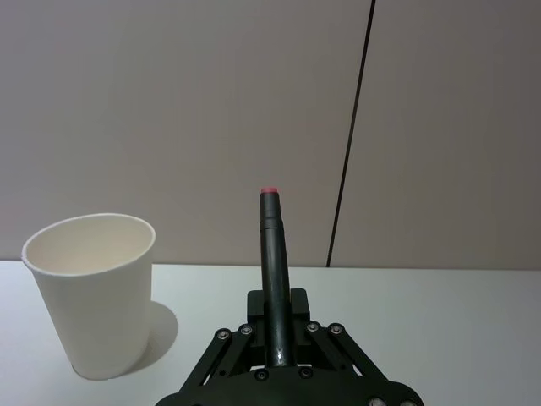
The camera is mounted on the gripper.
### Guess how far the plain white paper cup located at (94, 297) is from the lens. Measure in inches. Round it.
about 9 inches

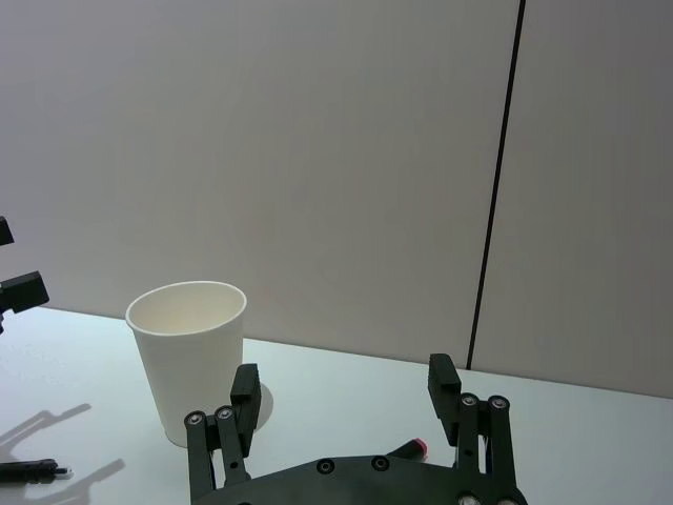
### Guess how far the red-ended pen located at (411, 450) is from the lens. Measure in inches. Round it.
about 13 inches

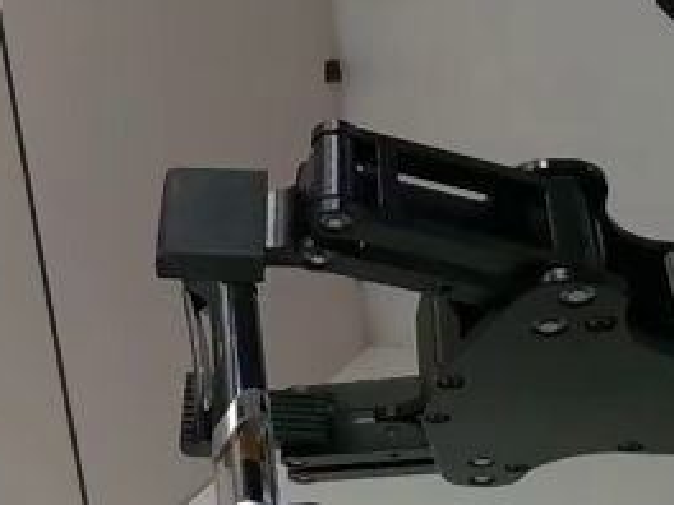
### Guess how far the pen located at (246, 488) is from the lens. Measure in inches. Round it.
about 7 inches

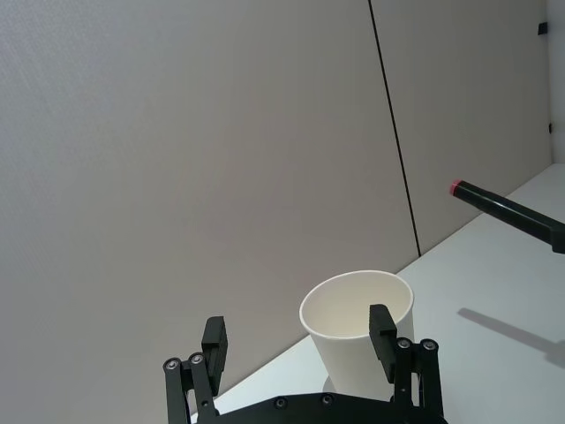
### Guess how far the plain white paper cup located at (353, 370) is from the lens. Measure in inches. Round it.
about 10 inches

